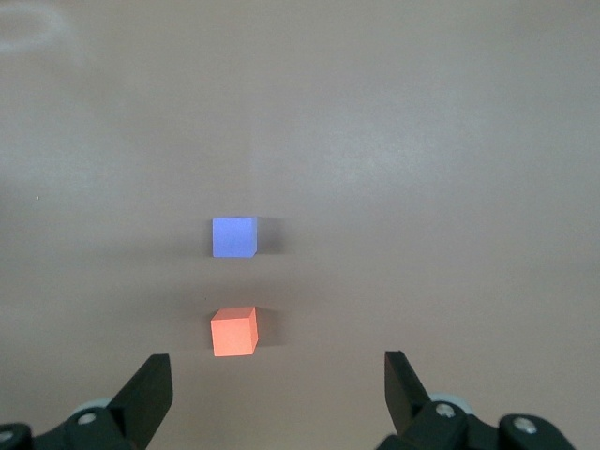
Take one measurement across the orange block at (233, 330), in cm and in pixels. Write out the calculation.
Actual size ≈ 7.6 cm
Edge pixels: (232, 307), (236, 354)
Size in the image = √((236 - 232)² + (354 - 307)²) = 47 px
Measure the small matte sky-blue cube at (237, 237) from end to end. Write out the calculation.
Actual size ≈ 6.7 cm
Edge pixels: (213, 237), (257, 237)
Size in the image = 257 - 213 = 44 px
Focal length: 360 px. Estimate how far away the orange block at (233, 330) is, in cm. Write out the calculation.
Distance from the camera = focal length · actual size / size in the image = 360 · 7.6 / 47 = 58.2 cm
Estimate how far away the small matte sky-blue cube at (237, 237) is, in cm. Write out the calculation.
Distance from the camera = focal length · actual size / size in the image = 360 · 6.7 / 44 = 54.8 cm
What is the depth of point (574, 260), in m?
0.606
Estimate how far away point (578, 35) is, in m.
0.565
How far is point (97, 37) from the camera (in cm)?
58.1
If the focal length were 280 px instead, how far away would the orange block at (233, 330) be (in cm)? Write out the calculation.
Distance from the camera = focal length · actual size / size in the image = 280 · 7.6 / 47 = 45.3 cm
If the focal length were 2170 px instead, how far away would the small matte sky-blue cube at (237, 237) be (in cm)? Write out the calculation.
Distance from the camera = focal length · actual size / size in the image = 2170 · 6.7 / 44 = 330.4 cm
